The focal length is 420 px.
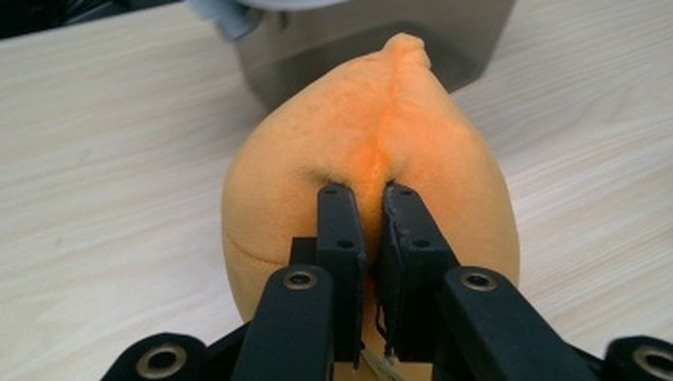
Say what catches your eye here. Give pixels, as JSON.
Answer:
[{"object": "orange plush", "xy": [383, 146]}]

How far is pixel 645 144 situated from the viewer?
323 millimetres

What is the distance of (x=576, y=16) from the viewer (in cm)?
45.1

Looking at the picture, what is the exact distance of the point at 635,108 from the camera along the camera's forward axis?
13.82 inches

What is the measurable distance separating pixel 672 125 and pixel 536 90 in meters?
0.10

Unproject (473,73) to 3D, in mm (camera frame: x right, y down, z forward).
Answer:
(119, -102, 365)

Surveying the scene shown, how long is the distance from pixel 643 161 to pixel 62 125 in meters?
0.46

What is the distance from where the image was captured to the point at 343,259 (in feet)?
0.25

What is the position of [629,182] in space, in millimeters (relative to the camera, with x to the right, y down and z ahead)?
(209, -5, 298)

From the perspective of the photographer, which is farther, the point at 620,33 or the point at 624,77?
the point at 620,33

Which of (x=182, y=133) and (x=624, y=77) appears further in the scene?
(x=624, y=77)

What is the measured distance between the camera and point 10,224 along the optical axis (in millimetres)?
275

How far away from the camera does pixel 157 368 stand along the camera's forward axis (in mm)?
57

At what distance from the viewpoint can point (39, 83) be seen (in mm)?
380

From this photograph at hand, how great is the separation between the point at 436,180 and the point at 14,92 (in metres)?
0.42

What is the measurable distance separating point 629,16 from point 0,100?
634 mm

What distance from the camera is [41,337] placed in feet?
0.74

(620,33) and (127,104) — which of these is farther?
(620,33)
